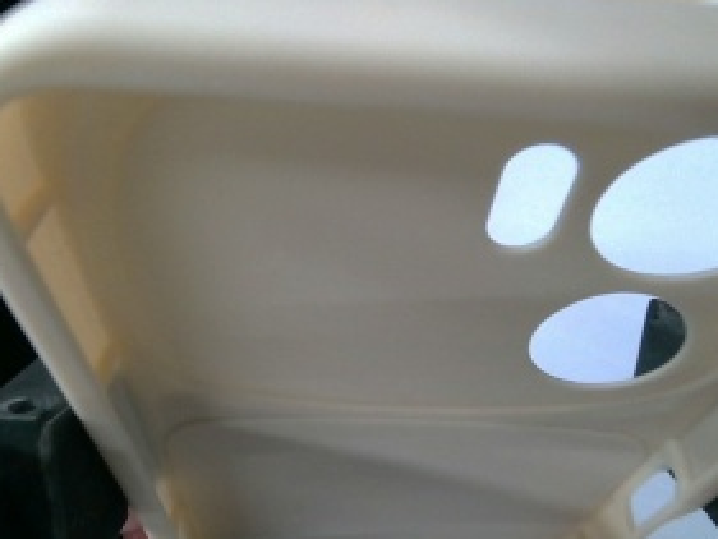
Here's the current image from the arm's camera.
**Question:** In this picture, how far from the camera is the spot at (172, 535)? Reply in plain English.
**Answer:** 4 inches from the camera.

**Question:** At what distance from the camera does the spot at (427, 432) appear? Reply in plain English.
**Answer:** About 4 inches from the camera.

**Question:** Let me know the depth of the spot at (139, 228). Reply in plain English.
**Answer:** Looks like 3 inches.

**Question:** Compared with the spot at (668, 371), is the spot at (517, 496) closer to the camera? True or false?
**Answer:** False

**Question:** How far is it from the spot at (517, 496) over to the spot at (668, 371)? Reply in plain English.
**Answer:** approx 2 inches

